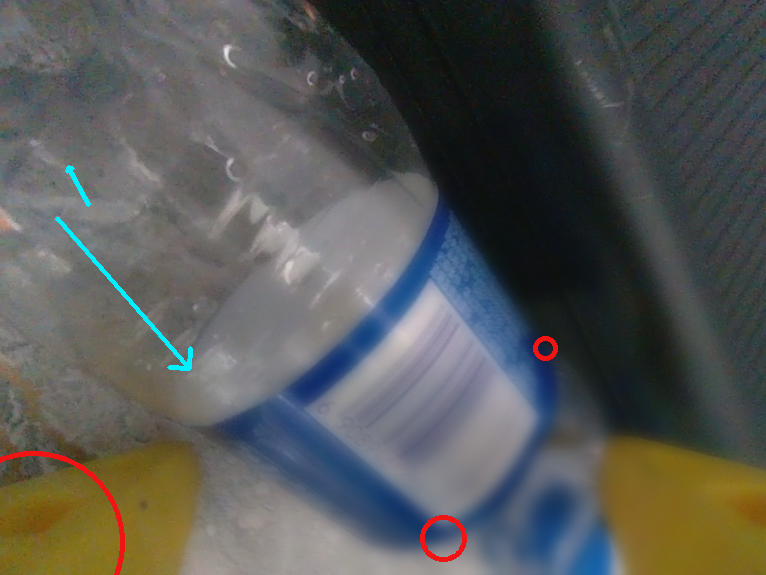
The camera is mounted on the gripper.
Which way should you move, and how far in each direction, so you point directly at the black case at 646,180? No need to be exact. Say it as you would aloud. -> right by four centimetres / up by five centimetres
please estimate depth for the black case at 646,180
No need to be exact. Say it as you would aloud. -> eight centimetres
